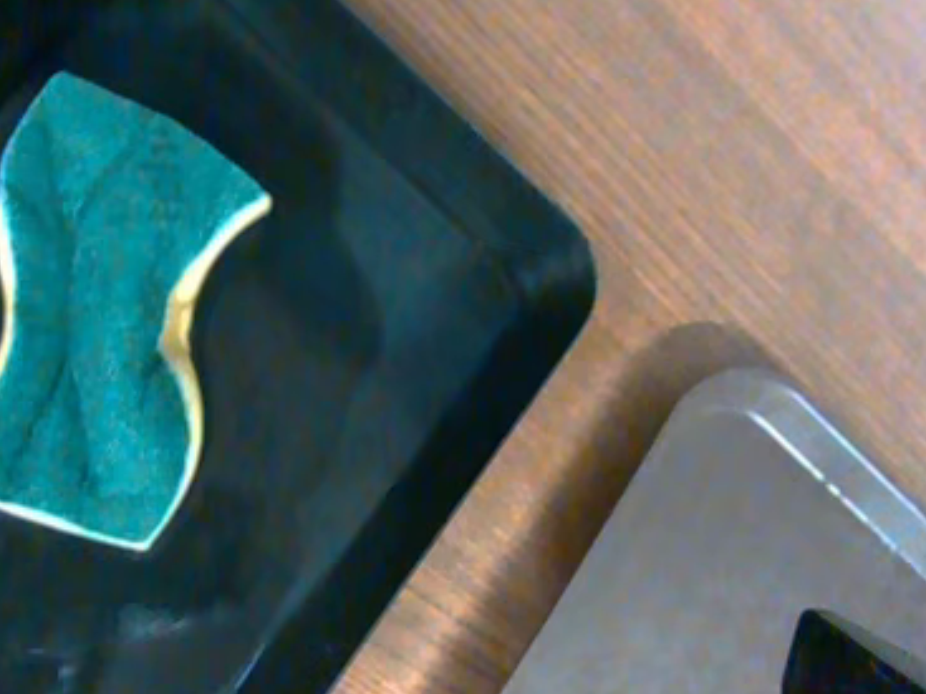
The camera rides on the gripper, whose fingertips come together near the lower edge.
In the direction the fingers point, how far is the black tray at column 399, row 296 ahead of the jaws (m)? approximately 0.196 m
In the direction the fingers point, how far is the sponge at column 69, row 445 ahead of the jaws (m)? approximately 0.116 m
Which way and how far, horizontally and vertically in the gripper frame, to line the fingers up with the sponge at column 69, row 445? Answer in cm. 8.4 cm to the left; 4.1 cm down
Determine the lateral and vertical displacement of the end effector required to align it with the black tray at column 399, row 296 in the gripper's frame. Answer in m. 0.004 m to the right; 0.029 m down
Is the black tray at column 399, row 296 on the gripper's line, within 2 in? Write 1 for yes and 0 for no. 1
